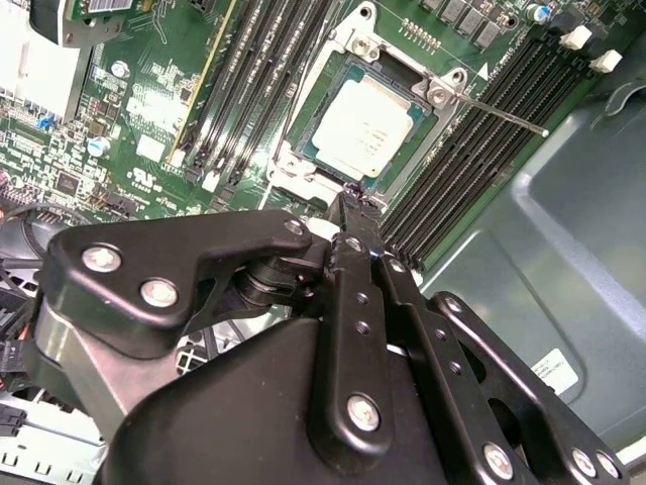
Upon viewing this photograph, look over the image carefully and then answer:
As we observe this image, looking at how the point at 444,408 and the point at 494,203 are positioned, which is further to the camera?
the point at 494,203

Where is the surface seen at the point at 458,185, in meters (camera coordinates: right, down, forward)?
(0.079, -0.032, 0.229)

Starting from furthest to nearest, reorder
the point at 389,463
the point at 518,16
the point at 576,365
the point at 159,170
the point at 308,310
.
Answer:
1. the point at 159,170
2. the point at 518,16
3. the point at 576,365
4. the point at 308,310
5. the point at 389,463

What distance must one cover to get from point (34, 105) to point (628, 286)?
282 mm

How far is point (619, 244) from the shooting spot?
0.521ft

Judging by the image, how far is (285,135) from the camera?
215 millimetres

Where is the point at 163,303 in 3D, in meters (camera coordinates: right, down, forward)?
(-0.027, 0.011, 0.068)

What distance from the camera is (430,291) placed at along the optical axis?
25.7 centimetres

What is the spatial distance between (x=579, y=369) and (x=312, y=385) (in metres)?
0.126

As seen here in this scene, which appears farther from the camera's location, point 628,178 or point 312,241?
point 628,178

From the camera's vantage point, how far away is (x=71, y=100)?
7.94 inches

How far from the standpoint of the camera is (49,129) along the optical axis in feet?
0.706

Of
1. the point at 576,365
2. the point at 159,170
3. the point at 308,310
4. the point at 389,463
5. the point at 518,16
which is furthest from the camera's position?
the point at 159,170

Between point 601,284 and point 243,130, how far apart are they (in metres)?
0.179

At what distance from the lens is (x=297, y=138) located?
0.216 meters

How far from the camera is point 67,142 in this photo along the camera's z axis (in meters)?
0.219

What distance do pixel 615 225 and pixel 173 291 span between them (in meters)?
0.176

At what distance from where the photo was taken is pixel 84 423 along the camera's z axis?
8.92 inches

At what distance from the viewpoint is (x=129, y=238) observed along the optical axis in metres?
0.077

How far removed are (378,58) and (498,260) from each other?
0.122m

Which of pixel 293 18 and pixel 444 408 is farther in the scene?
pixel 293 18

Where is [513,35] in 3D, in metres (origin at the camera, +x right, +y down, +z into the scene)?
(0.092, -0.099, 0.191)

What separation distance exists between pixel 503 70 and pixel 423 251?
0.110m
